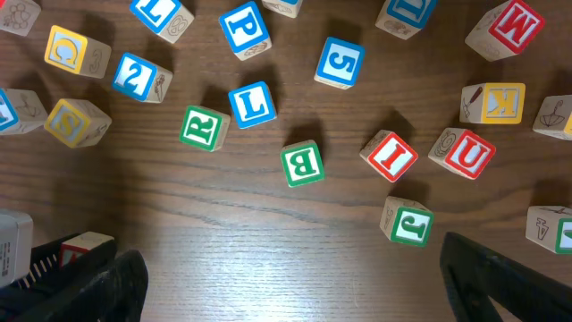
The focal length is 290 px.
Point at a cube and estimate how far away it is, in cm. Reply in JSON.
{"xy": [80, 55], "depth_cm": 22.4}
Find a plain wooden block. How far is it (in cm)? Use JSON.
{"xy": [549, 218], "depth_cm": 23.6}
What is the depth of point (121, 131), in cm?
26.3
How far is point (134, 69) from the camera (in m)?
0.224
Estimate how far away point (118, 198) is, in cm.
27.2
